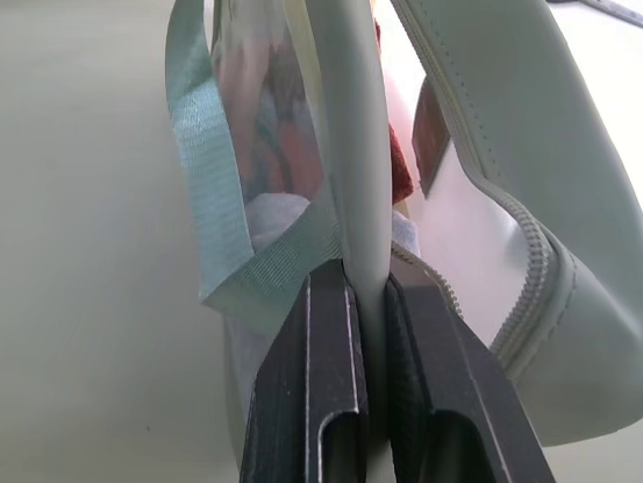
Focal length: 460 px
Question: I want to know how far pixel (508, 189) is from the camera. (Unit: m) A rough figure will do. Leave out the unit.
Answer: 0.11

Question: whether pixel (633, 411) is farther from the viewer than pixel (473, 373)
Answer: yes

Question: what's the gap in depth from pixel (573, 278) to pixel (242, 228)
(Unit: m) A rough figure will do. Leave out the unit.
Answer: 0.05

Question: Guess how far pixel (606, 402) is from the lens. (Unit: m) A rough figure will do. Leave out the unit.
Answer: 0.09

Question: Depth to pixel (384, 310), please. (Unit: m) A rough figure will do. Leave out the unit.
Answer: 0.07

